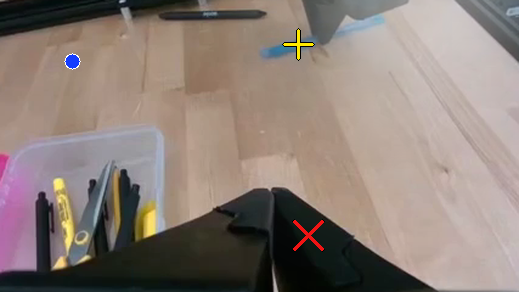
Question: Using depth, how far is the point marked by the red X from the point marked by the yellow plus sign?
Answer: 15.4 inches.

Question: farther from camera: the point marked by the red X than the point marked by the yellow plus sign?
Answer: Nope.

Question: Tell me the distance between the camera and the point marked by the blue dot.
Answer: 18.4 inches.

